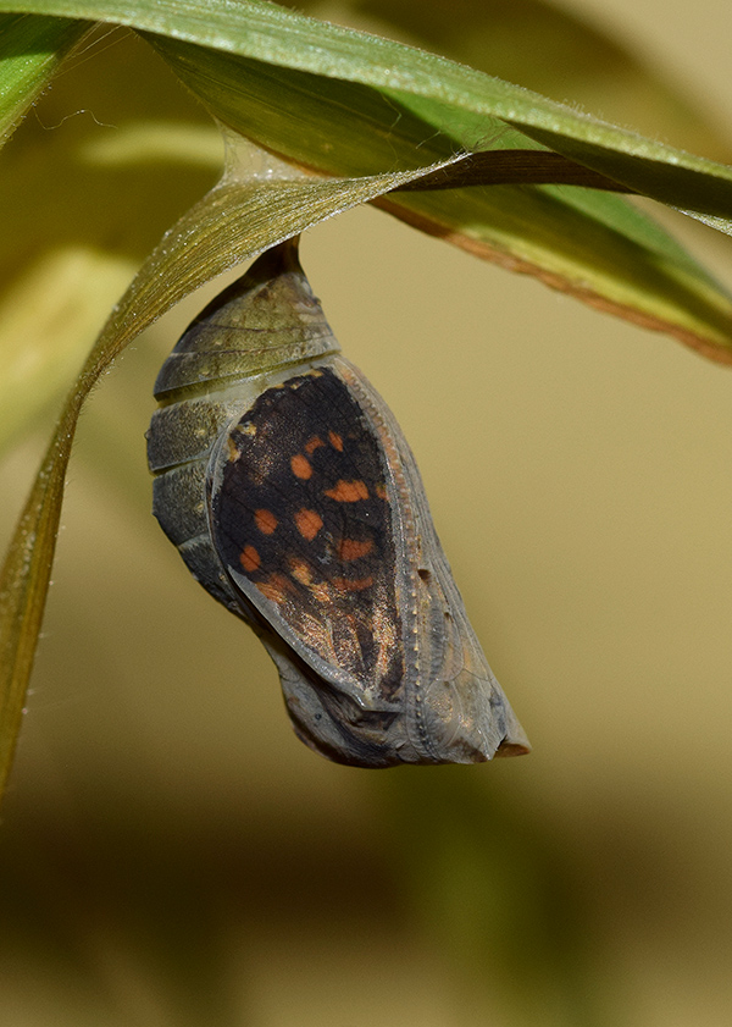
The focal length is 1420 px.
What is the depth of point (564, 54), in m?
0.058
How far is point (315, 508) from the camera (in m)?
0.050
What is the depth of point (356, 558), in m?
0.051
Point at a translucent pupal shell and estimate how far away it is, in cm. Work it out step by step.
Location: (320, 531)
Endpoints: (210, 304), (433, 762)
Size in pixels = √((433 - 210)² + (762 - 304)²) = 509 px
True size ≈ 1.8 cm
Depth = focal length × true size / size in pixels = 1420 × 1.8 / 509 = 5.0 cm
